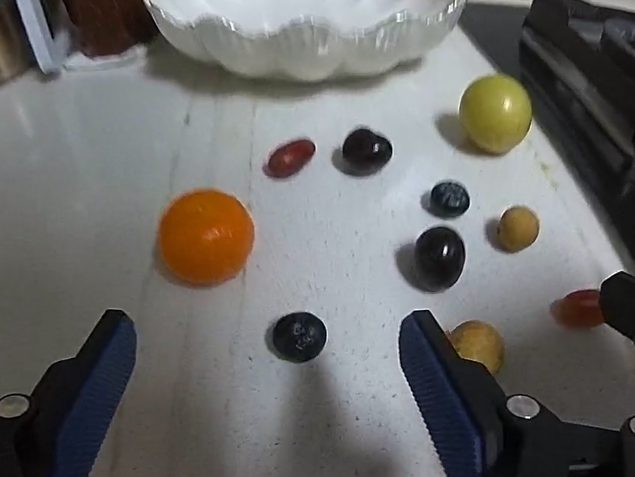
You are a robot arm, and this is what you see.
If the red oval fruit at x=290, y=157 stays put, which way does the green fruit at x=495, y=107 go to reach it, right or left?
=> Left
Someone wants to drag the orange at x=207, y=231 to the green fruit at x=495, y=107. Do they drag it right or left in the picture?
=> Right
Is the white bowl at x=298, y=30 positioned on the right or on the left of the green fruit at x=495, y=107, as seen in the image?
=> Left
